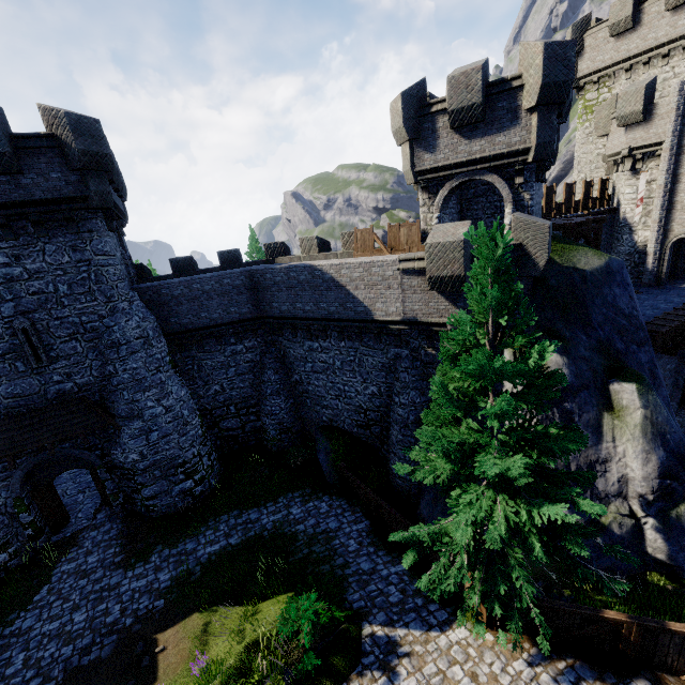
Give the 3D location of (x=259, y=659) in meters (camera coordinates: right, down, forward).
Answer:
(-1.90, 7.26, 7.84)

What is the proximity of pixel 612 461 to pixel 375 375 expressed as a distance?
9490mm

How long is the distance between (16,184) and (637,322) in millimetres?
24453

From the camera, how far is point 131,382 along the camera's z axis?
1541 cm

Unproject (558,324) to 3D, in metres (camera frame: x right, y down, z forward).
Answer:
(8.15, -0.67, 12.94)

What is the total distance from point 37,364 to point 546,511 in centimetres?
1832

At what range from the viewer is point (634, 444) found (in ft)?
38.6

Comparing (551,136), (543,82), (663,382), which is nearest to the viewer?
(543,82)

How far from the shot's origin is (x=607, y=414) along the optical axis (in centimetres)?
1223

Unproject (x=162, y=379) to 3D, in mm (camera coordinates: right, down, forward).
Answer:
(-8458, 1732, 16062)

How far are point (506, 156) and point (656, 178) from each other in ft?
46.9

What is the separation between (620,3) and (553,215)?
1452cm

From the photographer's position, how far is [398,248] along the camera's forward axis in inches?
674

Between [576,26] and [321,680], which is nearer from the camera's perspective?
[321,680]

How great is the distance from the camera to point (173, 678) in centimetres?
1021

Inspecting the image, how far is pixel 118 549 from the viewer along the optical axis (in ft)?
49.0

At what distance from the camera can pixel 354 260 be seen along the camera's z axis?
569 inches

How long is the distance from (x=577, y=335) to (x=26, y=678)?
71.3 feet

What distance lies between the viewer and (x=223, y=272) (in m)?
17.6

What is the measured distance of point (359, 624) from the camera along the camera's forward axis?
9461 mm

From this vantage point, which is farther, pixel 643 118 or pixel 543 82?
pixel 643 118

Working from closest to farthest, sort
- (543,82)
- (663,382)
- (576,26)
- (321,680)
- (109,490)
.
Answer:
(321,680) → (543,82) → (663,382) → (109,490) → (576,26)
